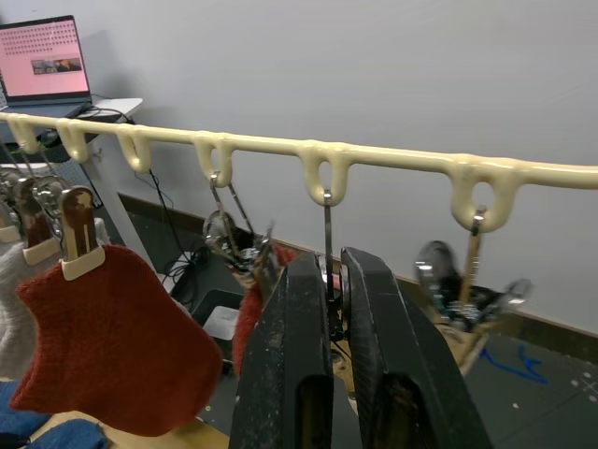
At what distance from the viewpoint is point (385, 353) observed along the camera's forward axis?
0.063 metres

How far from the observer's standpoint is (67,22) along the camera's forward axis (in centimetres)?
100.1

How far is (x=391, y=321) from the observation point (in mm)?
69

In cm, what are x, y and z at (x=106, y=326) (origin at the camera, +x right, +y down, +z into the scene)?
(-12.6, 6.9, 23.7)

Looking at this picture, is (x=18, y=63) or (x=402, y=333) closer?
(x=402, y=333)

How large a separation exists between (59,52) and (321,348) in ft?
4.198

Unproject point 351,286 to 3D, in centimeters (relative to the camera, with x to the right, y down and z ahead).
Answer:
(1.2, 1.5, 8.6)

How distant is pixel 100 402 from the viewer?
0.252 m

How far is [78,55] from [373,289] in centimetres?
123.0

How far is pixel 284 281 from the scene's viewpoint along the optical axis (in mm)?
81

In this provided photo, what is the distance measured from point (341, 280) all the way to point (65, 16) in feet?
4.126

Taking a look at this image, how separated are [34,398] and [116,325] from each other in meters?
0.059

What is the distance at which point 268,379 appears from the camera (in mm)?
61

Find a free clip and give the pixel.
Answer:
(326,234)

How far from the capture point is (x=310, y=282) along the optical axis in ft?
0.260

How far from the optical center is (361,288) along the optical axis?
0.079 metres
